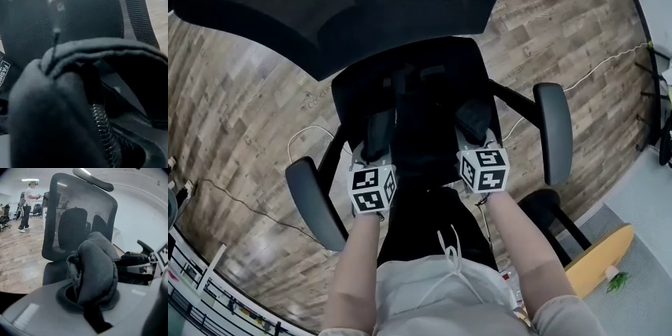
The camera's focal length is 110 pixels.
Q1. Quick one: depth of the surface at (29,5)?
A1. 25.2cm

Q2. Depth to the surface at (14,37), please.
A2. 30.6cm

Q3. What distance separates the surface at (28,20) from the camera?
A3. 27.3cm

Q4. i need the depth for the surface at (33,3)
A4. 24.9cm

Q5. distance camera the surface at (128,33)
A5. 24.3cm

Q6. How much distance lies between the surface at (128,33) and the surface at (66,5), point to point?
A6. 16.9cm

